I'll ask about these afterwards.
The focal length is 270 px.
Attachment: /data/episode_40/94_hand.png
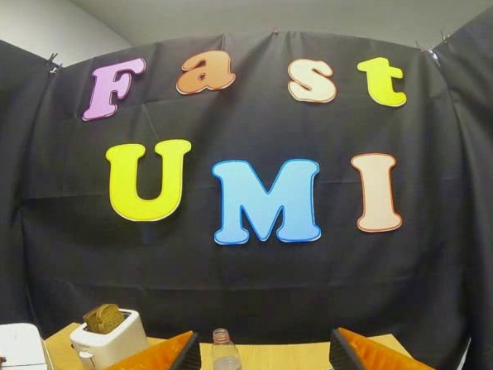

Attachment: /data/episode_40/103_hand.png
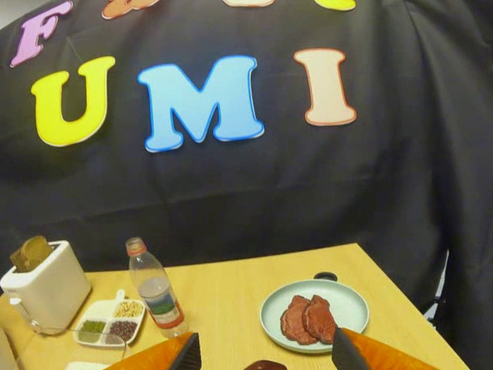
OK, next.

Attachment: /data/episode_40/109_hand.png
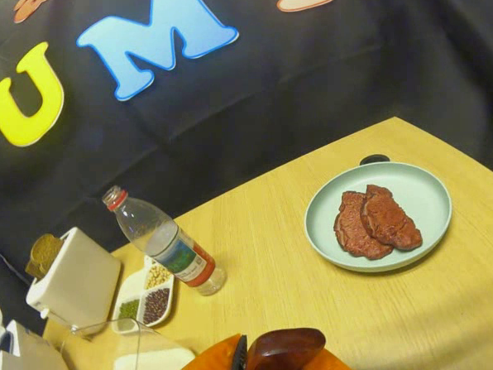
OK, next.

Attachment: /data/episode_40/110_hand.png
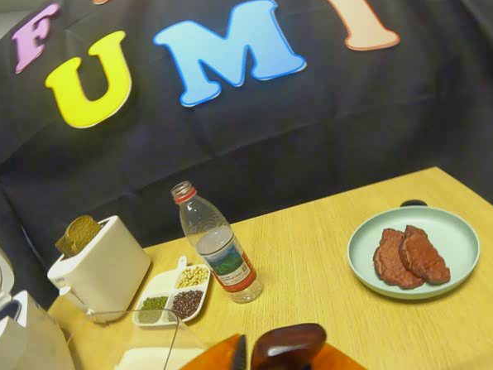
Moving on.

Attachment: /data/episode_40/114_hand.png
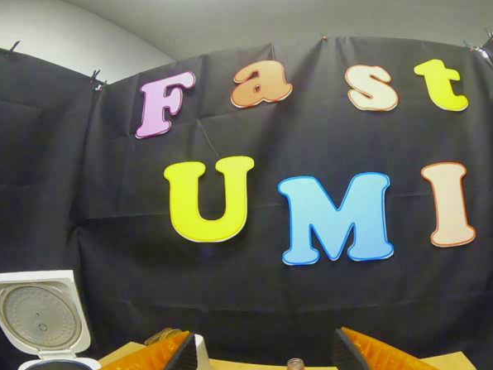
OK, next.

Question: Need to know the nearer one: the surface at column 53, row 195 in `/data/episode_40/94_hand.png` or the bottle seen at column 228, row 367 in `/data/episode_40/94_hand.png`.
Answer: bottle seen at column 228, row 367 in `/data/episode_40/94_hand.png`

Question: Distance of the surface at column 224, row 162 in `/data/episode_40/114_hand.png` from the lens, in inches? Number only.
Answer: 37.2

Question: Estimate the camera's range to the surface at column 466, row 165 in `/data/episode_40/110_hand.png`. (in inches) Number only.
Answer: 24.1

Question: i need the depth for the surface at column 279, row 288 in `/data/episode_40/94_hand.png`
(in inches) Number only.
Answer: 32.1

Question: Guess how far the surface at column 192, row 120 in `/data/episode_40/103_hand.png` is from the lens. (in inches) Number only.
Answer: 30.1

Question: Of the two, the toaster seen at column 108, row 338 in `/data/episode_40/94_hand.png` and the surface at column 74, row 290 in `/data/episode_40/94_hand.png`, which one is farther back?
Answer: surface at column 74, row 290 in `/data/episode_40/94_hand.png`

